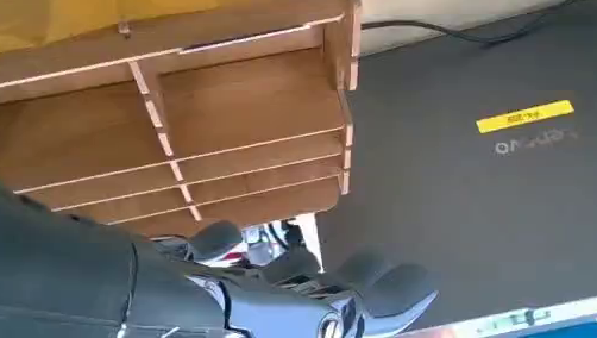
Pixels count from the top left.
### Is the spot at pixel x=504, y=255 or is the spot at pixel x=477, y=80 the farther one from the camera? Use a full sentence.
Of the spot at pixel x=504, y=255 and the spot at pixel x=477, y=80, the more remote from the camera is the spot at pixel x=477, y=80.

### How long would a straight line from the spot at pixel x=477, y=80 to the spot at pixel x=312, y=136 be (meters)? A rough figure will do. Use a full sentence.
Measured in 3D, the distance from the spot at pixel x=477, y=80 to the spot at pixel x=312, y=136 is 0.21 m.

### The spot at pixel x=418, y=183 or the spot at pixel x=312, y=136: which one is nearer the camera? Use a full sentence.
In this photo, of the spot at pixel x=418, y=183 and the spot at pixel x=312, y=136, the one closer to the camera is the spot at pixel x=312, y=136.

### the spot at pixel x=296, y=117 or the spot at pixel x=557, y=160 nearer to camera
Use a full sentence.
Between the spot at pixel x=296, y=117 and the spot at pixel x=557, y=160, the lens is nearest to the spot at pixel x=296, y=117.

